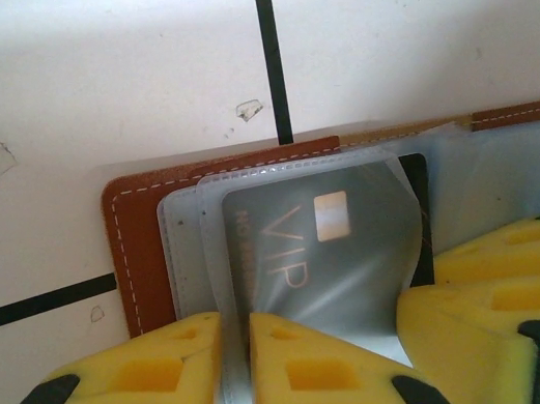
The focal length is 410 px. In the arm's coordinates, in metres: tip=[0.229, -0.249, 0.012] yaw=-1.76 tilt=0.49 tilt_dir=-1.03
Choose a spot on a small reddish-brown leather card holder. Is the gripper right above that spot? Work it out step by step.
Small reddish-brown leather card holder: at (135, 253)
Where the gripper would land: (234, 331)
Error right in the image ≈ -0.021 m
Error up in the image ≈ 0.020 m
Image right, in the arm's axes = (cos(yaw), sin(yaw)) = (cos(-1.76), sin(-1.76)) = (-0.188, -0.982)
Image up, in the arm's axes = (-sin(yaw), cos(yaw)) = (0.982, -0.188)
Move = error right × image right + error up × image up = -0.021 × (-0.188, -0.982) + 0.020 × (0.982, -0.188) = (0.024, 0.017) m
Target = tip + move = (0.229, -0.249) + (0.024, 0.017) = (0.253, -0.232) m
Distance to move = √(0.024² + 0.017²) = 0.029 m
Lined up (within 0.02 m)? 0.029 ≥ 0.02, so no
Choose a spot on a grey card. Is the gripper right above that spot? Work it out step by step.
Grey card: at (334, 253)
Where the gripper would land: (234, 331)
Error right in the image ≈ 0.024 m
Error up in the image ≈ 0.016 m
Image right, in the arm's axes = (cos(yaw), sin(yaw)) = (cos(-1.76), sin(-1.76)) = (-0.188, -0.982)
Image up, in the arm's axes = (-sin(yaw), cos(yaw)) = (0.982, -0.188)
Move = error right × image right + error up × image up = 0.024 × (-0.188, -0.982) + 0.016 × (0.982, -0.188) = (0.011, -0.027) m
Target = tip + move = (0.229, -0.249) + (0.011, -0.027) = (0.240, -0.276) m
Distance to move = √(0.011² + (-0.027)²) = 0.029 m
Lined up (within 0.02 m)? 0.029 ≥ 0.02, so no
